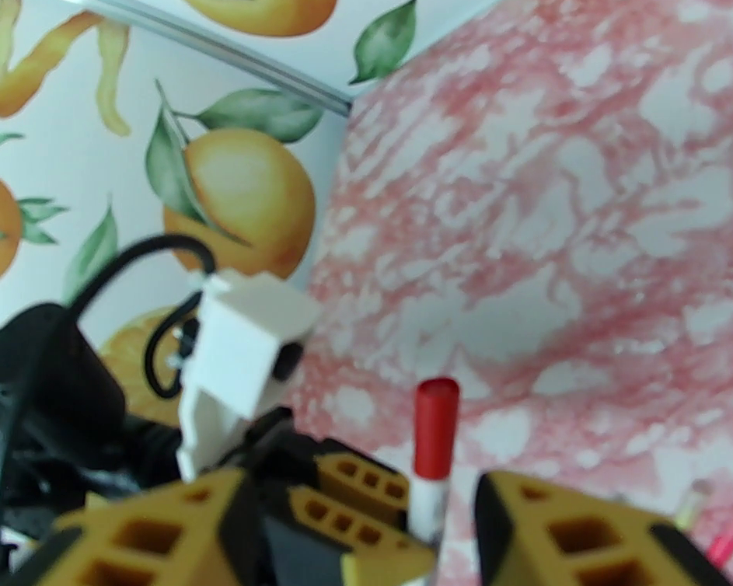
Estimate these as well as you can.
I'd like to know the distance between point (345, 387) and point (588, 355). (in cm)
It's about 32.9 centimeters.
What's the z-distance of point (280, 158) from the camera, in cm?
I'd estimate 86.6 centimeters.
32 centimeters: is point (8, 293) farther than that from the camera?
Yes
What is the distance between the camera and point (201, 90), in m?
The camera is 0.796 meters from point (201, 90).
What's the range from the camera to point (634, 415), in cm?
Looks like 28.8 centimeters.
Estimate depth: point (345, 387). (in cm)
Roughly 60.4 centimeters.
